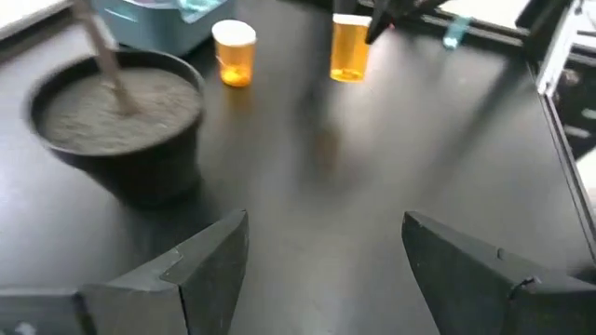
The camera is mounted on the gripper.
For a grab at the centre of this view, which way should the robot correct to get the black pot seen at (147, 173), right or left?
left
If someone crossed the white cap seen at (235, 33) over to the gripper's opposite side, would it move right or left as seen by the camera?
right
